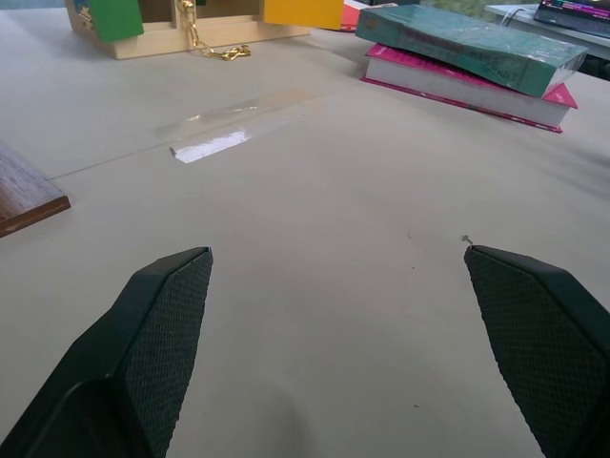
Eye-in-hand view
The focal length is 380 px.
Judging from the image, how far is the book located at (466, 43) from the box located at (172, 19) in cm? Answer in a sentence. The actual distance between the book located at (466, 43) and the box located at (172, 19) is close to 32.3cm.
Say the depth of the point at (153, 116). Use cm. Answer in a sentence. The image puts the point at (153, 116) at a depth of 29.8cm.
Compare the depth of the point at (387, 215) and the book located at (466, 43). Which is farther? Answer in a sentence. Measured from the camera, the farther of the point at (387, 215) and the book located at (466, 43) is the book located at (466, 43).
